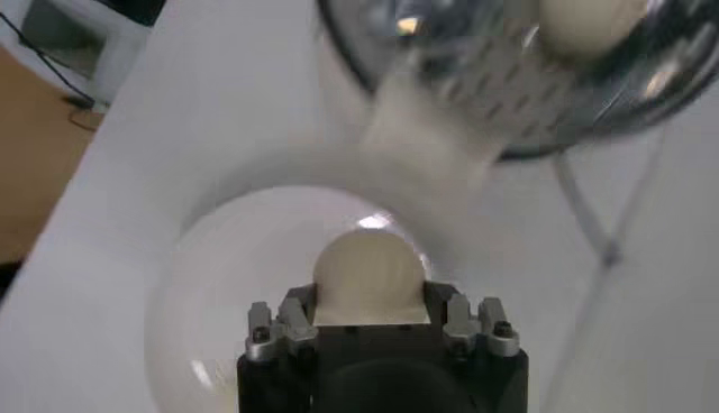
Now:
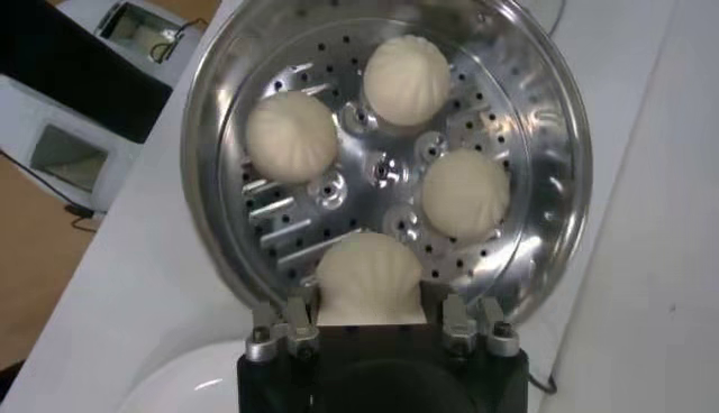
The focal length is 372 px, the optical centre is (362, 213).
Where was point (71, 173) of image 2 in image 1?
[66, 58]
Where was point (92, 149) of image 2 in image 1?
[90, 30]
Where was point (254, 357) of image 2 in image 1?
on the gripper
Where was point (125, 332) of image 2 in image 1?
[170, 174]
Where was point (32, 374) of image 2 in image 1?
[68, 211]
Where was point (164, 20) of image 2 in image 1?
out of view
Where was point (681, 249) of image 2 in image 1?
out of view
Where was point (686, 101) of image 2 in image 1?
out of view
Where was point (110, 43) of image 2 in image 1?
out of view
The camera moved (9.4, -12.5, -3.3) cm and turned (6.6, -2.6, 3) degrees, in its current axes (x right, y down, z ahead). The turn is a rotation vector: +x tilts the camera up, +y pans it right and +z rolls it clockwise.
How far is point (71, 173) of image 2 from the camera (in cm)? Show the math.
Same point in image 1: (66, 58)
Lens distortion: small
With the camera's turn undone = (66, 58) rotated by (-6.6, 2.6, -3) degrees = (97, 124)
Parallax in y = 124 - 173 = -49 px
Pixels from centre = 124 - 213 = -89 px
Depth = (focal length × move down - pixels from centre × move ahead) / parallax = (372 × (-12.5) - (-89) × (-3.3)) / (-49) = (-4650 - 293.7) / (-49) = -4943.7 / (-49) = 100.9 cm
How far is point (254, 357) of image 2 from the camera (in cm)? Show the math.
Same point in image 1: it moves with the camera, so can't triangulate
Depth by eye ≈ 14.4 cm
